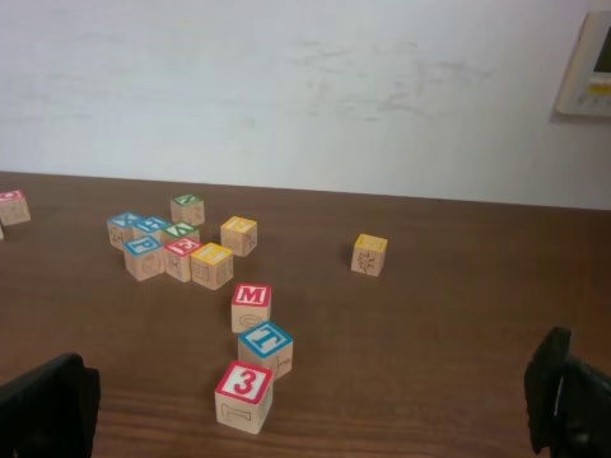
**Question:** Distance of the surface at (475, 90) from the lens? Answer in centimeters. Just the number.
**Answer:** 56.8

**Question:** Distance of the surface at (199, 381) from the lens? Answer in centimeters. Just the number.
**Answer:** 30.5

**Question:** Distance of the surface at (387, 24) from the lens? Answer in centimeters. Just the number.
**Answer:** 53.1

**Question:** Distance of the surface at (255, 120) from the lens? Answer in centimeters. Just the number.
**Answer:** 58.8

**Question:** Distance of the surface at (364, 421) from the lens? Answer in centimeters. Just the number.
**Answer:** 28.6

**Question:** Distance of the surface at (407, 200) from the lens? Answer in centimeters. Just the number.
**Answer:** 62.4

